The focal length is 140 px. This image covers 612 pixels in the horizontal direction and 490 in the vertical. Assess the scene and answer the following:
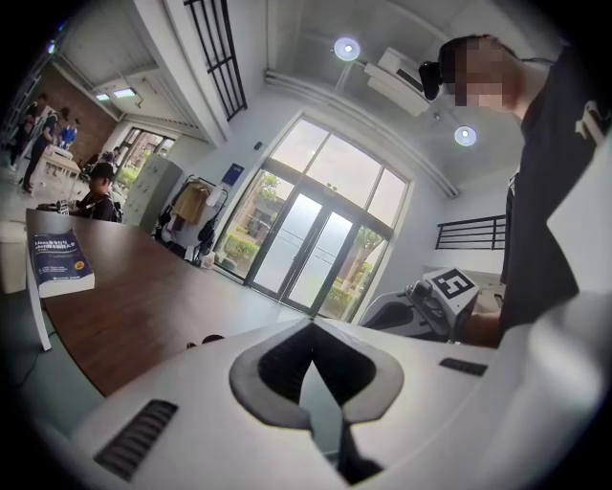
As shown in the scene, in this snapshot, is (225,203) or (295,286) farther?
(295,286)

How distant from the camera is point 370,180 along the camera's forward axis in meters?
3.31

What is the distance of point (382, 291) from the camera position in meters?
2.94

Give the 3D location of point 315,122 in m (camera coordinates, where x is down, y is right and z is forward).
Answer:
(-3.334, 0.163, 3.176)

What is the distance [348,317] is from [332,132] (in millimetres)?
4704

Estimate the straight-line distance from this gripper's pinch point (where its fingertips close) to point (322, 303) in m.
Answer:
3.25

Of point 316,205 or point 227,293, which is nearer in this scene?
point 227,293

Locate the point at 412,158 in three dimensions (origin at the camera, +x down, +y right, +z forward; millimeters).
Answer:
(-2300, 2700, 2958)

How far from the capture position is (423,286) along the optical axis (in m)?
0.20

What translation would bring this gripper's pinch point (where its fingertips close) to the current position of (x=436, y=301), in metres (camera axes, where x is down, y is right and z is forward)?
(0.037, 0.198, 0.071)

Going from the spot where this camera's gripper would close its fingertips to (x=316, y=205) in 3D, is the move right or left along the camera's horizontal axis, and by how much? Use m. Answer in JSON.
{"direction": "right", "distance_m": 0.169}

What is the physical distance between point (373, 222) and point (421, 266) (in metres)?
1.67

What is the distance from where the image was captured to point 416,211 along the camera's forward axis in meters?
3.11

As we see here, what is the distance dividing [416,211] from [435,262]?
135.3 centimetres

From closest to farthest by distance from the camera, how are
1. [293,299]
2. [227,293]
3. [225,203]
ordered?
[227,293]
[225,203]
[293,299]

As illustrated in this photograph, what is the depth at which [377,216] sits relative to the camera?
129.65 inches

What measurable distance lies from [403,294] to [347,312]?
3410 mm

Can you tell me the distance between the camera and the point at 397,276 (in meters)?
3.00

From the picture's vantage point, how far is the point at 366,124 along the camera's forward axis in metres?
2.81

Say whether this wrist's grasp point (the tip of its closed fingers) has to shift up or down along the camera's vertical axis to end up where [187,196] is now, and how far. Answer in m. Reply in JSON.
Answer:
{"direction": "up", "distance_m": 0.953}

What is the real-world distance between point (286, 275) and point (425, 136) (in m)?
5.16

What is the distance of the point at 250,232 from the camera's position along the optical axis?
2961 millimetres

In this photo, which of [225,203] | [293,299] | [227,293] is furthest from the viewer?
[293,299]

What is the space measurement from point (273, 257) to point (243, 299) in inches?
87.95

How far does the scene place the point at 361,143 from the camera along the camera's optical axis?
10.482 ft

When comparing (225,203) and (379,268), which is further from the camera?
(379,268)

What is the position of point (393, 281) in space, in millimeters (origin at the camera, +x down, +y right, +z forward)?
(807, 1922, 2981)
